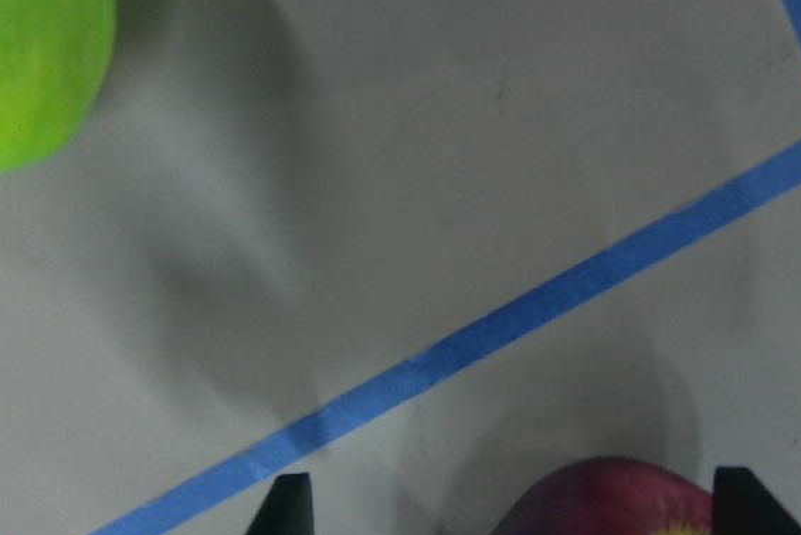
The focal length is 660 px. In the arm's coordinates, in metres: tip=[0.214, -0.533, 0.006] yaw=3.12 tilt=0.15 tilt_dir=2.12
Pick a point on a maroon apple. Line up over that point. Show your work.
Maroon apple: pixel (606, 522)
Going straight down, the gripper lands at: (501, 457)
Error right in the image ≈ 0.022 m
Error up in the image ≈ -0.007 m
Image right, in the arm's axes = (cos(yaw), sin(yaw)) = (cos(3.12), sin(3.12)) = (-1.000, 0.022)
Image up, in the arm's axes = (-sin(yaw), cos(yaw)) = (-0.022, -1.000)
Move = error right · image right + error up · image up = 0.022 · (-1.000, 0.022) + (-0.007) · (-0.022, -1.000) = (-0.022, 0.007) m
Target = tip + move = (0.214, -0.533) + (-0.022, 0.007) = (0.192, -0.526) m
Length of the move = √((-0.022)² + 0.007²) = 0.023 m
Lined up before moving (within 0.02 m)? 0.023 ≥ 0.02, so no
